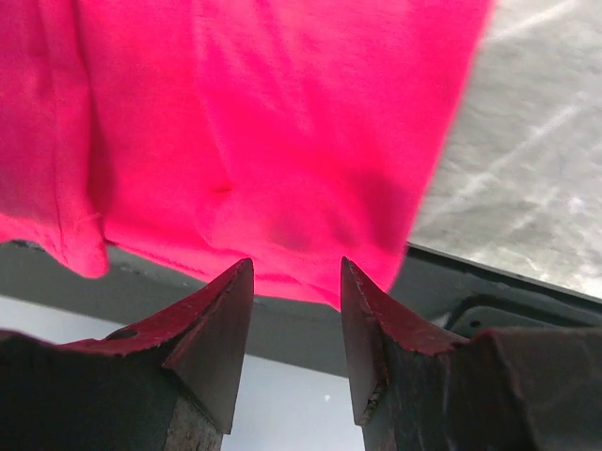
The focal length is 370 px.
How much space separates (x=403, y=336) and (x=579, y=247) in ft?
0.546

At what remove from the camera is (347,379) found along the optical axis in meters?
0.263

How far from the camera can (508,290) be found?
20.9 cm

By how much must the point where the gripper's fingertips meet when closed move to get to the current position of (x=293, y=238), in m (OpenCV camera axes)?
(-0.002, -0.011, 0.032)

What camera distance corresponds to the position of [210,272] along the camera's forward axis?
0.196m

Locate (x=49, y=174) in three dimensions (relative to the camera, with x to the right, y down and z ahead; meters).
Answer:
(-0.112, -0.021, 0.159)

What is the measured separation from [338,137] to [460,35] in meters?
0.059

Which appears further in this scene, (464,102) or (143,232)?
(143,232)

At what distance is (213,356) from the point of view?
9.0cm

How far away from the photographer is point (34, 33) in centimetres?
14.0

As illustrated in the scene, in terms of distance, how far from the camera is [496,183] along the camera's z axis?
0.171 m

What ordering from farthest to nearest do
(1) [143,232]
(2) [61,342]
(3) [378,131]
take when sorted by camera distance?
(2) [61,342]
(1) [143,232]
(3) [378,131]

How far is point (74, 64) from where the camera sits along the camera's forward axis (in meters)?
0.147

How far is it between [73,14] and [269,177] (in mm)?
97

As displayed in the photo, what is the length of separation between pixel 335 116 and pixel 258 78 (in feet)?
0.113

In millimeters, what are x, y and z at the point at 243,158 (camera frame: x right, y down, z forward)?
(-29, -29, 165)

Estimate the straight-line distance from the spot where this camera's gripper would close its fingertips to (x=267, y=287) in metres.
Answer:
0.060

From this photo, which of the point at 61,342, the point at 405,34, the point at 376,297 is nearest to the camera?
the point at 376,297

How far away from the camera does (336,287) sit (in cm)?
19.7

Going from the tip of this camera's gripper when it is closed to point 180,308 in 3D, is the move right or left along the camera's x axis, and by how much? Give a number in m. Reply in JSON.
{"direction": "left", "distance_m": 0.027}

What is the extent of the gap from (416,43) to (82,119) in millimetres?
140

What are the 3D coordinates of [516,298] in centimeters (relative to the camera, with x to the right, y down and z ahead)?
(12.1, 4.3, 21.2)

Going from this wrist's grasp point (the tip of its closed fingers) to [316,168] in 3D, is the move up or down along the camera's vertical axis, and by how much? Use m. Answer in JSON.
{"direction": "up", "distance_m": 0.043}

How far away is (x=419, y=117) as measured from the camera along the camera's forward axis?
0.153 metres

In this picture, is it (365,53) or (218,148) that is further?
(218,148)

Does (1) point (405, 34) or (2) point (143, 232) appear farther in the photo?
(2) point (143, 232)

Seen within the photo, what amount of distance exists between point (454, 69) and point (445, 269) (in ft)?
0.346
